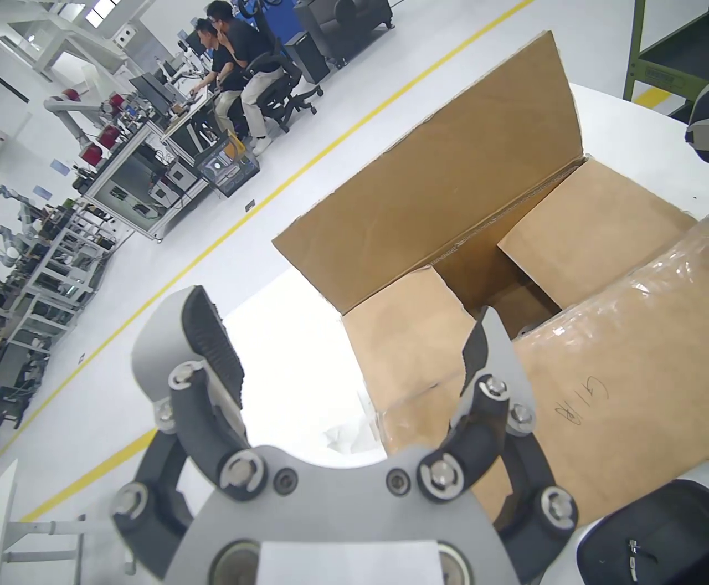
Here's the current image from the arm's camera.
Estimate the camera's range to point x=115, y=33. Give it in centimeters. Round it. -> 415 centimeters
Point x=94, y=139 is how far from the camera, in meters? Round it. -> 2.80 meters
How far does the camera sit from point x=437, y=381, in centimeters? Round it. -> 23 centimeters
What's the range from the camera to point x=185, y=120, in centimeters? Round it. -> 230 centimeters
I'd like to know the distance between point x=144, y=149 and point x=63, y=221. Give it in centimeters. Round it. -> 224 centimeters
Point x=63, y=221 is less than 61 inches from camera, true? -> no
